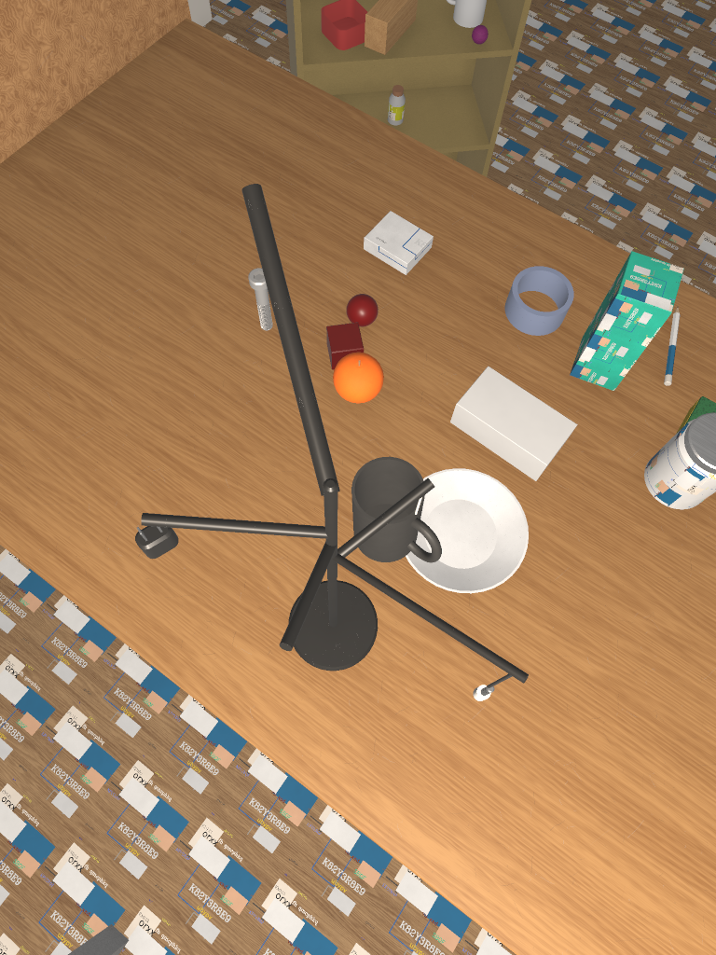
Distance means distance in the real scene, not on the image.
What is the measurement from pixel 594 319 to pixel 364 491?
0.494 m

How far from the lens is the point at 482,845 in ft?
2.525

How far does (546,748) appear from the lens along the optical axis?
0.812m

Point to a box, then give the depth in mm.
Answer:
[512, 422], 919 mm

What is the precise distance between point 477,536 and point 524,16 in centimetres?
137.9

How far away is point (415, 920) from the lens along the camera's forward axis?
4.759 ft

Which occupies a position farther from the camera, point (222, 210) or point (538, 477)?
point (222, 210)

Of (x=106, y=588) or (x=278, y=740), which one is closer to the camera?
(x=278, y=740)

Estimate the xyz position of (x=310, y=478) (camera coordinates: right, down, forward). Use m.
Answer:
(-0.065, 0.002, 0.938)

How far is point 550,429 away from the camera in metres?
0.917

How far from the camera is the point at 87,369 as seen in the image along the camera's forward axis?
99.5 cm

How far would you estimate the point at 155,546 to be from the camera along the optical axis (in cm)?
52.7

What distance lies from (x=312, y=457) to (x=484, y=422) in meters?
0.521

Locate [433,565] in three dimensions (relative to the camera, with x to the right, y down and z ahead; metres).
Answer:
(0.099, 0.114, 0.886)

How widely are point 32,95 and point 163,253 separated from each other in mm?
359

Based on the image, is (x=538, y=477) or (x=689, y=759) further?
(x=538, y=477)

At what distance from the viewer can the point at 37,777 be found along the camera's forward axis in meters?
1.536

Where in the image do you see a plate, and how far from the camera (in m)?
(471, 532), 0.911 m

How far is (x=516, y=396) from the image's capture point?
935 mm
